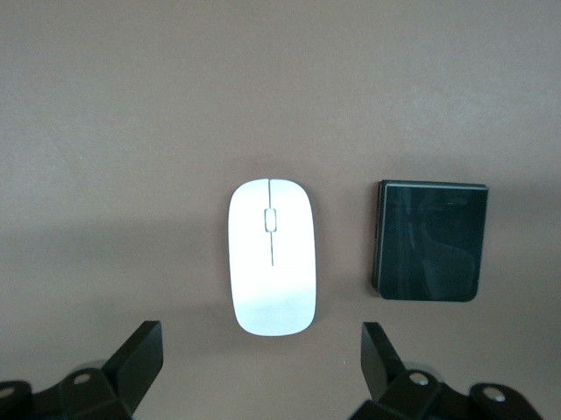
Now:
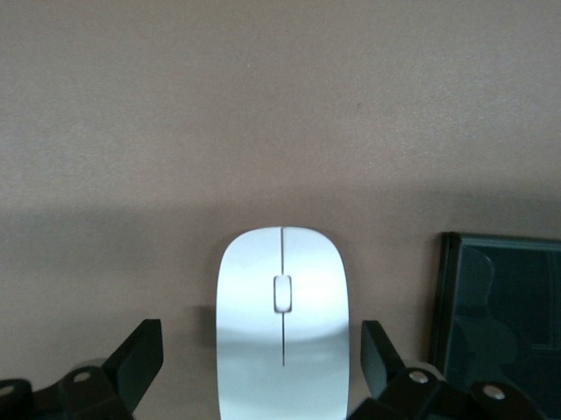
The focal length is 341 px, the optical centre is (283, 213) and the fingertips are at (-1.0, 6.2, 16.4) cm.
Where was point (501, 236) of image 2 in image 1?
[414, 181]
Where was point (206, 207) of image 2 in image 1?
[218, 169]
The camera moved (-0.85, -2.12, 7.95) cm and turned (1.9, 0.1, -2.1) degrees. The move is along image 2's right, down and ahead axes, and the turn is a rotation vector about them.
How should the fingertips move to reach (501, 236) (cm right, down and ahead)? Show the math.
Match in image 1: (414, 181)
Lens distortion: small
Corrected for the turn = (414, 181) rotated by (-1.9, -0.1, 2.1) degrees = (414, 197)
Shift in x = 414 - 501 = -87 px
Pixels from centre = 414 - 283 = 131 px
Depth = (focal length * move right - pixels from centre * move ahead) / shift = (341 * (-0.85) - 131 * 7.95) / (-87) = (-289.85 - 1041.45) / (-87) = -1331.3 / (-87) = 15.3 cm
Right of the camera = (x - centre x) * depth / focal length = (501 - 283) * 15.3 / 341 = 9.8 cm
Down from the camera = (y - centre y) * depth / focal length = (236 - 213) * 15.3 / 341 = 1.0 cm
Offset = (right, down, depth) - fingertips = (9.8, 1.0, 15.3) - (-1.0, 6.2, 16.4) = (10.8, -5.2, -1.1) cm
Is that point where the fingertips would close? no
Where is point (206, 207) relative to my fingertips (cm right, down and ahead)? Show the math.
Match in image 1: (218, 169)
Lens distortion: small
Corrected for the turn = (218, 169) rotated by (-1.9, -0.1, 2.1) degrees = (219, 178)
Shift in y = 178 - 207 = -29 px
Pixels from centre = 178 - 213 = -35 px
Depth = (focal length * move down - pixels from centre * move ahead) / shift = (341 * (-2.12) - (-35) * 7.95) / (-29) = (-722.92 - (-278.25)) / (-29) = -444.67 / (-29) = 15.3 cm
Right of the camera = (x - centre x) * depth / focal length = (206 - 283) * 15.3 / 341 = -3.5 cm
Down from the camera = (y - centre y) * depth / focal length = (207 - 213) * 15.3 / 341 = -0.3 cm
Offset = (right, down, depth) - fingertips = (-3.5, -0.3, 15.3) - (-1.0, 6.2, 16.4) = (-2.5, -6.5, -1.1) cm
Is that point where the fingertips would close? no
